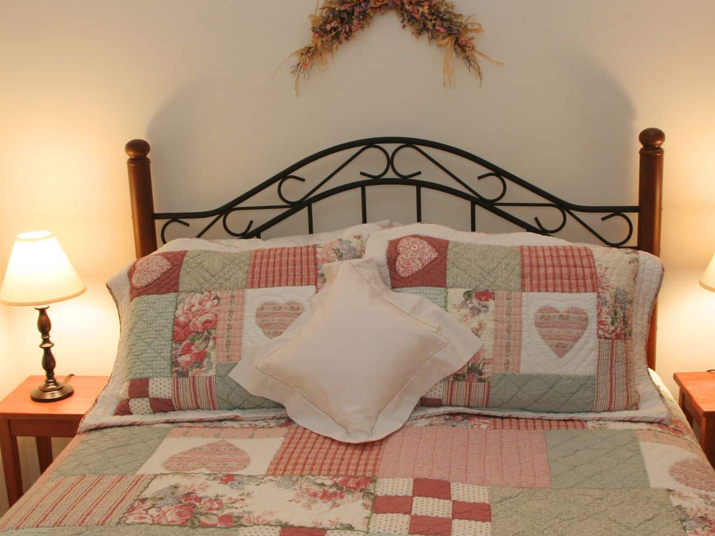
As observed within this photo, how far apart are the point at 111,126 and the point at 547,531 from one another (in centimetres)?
185

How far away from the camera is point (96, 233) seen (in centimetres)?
264

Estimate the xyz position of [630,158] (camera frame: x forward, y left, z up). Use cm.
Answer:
(244, -86, 35)

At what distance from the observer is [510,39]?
2.38m

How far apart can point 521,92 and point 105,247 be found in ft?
4.79

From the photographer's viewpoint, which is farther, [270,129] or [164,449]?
[270,129]

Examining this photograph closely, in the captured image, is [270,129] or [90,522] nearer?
[90,522]

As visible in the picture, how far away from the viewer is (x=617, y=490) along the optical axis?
162 cm

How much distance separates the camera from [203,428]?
1.98 m

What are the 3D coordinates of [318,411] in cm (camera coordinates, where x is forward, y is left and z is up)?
(193, 10, -35)

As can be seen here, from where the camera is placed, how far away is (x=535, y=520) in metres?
1.53

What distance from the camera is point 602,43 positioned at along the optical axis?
237 cm

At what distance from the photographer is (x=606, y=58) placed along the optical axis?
238 cm

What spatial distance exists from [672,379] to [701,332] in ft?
0.61

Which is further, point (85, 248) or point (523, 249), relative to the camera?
point (85, 248)

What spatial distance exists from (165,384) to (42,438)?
0.78 meters

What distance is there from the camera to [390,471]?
172cm

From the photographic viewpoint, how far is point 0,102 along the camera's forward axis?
2.57 meters

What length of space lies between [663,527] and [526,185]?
1.21 metres

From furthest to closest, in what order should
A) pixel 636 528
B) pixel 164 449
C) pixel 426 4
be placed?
pixel 426 4 → pixel 164 449 → pixel 636 528

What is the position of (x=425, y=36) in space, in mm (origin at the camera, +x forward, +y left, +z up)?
(2402, -209, 715)

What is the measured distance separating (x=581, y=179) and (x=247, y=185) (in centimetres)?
108

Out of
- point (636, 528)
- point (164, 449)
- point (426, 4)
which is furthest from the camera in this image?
point (426, 4)
